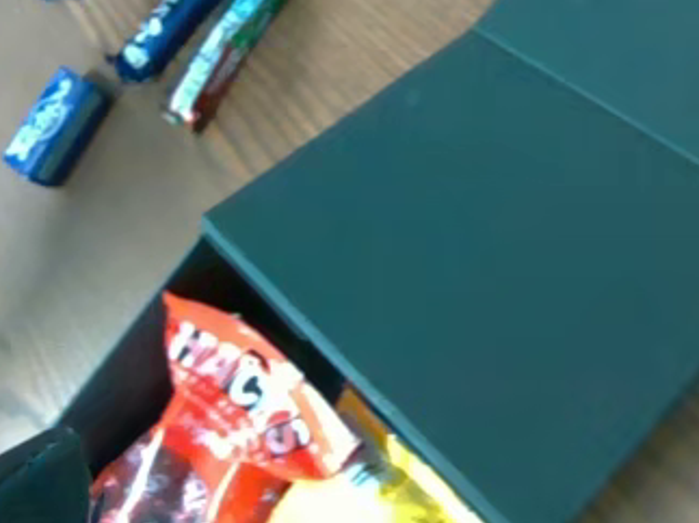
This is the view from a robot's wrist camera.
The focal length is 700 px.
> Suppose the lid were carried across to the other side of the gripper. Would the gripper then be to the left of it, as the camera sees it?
No
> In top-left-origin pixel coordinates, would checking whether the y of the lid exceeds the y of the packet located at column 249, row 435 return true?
No
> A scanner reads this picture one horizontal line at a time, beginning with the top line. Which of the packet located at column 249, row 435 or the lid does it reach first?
The lid
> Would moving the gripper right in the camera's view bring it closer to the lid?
Yes
